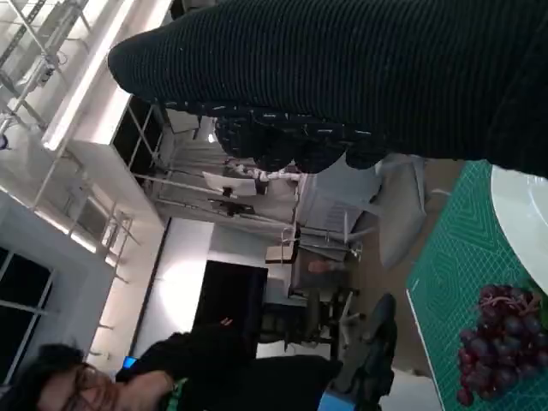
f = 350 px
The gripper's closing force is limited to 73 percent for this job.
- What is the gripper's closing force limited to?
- The closing force is limited to 73 percent.
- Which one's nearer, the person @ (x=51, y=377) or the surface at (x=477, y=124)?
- The surface at (x=477, y=124), I think.
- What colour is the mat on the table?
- Green
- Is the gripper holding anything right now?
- No, the gripper doesn't appear to be holding anything.
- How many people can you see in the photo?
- There is one person in view.
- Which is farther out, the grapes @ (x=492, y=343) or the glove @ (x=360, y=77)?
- The grapes, it's more distant.
